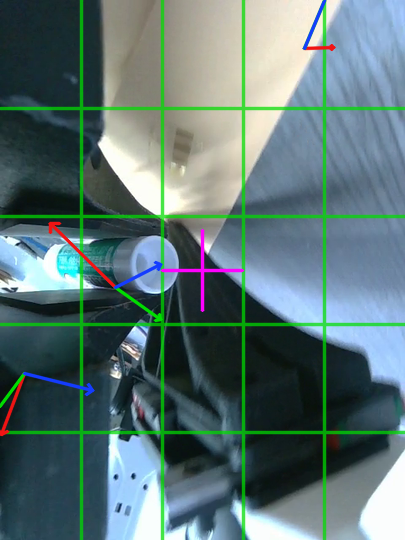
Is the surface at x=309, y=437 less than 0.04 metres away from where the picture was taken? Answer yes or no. No
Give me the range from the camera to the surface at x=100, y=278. 0.124 metres
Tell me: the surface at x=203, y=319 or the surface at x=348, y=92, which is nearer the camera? The surface at x=348, y=92
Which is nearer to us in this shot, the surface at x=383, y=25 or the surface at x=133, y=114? The surface at x=383, y=25
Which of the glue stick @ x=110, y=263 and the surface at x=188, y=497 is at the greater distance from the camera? The glue stick @ x=110, y=263
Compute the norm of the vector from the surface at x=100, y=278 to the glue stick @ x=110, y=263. 0.012 metres
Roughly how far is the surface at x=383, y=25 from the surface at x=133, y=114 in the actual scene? 0.082 metres
